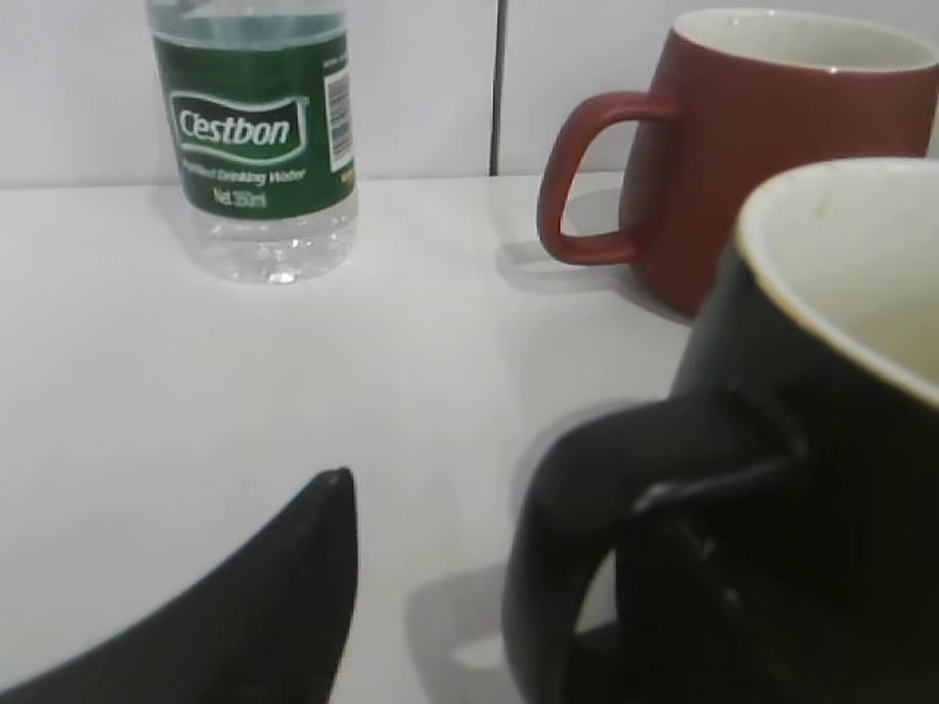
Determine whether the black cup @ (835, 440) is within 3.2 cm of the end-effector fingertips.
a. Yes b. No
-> b
